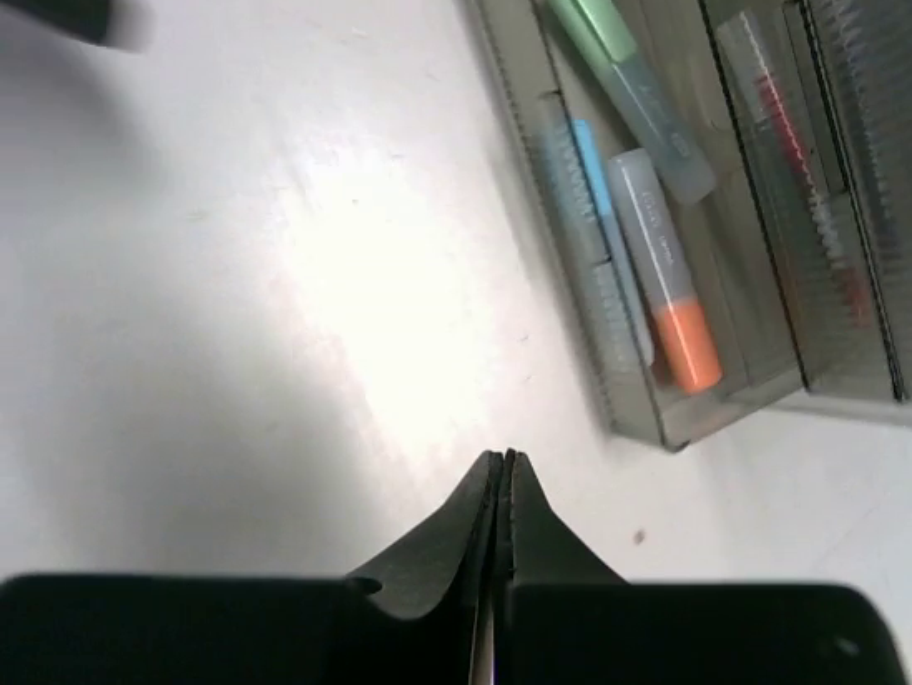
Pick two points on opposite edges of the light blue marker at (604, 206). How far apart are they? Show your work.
True size ≈ 11.4 cm
Opposite edges: (579, 121), (651, 363)
Size in the image = sqrt((651 - 579)^2 + (363 - 121)^2) = 252 px
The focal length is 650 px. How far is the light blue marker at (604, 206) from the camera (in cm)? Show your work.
Distance from the camera = focal length * true size / size in the image = 650 * 11.4 / 252 = 29.4 cm
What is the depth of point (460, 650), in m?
0.053
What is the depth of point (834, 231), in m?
0.246
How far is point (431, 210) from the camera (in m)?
0.291
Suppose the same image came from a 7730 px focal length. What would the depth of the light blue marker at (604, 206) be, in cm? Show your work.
Distance from the camera = focal length * true size / size in the image = 7730 * 11.4 / 252 = 349.7 cm
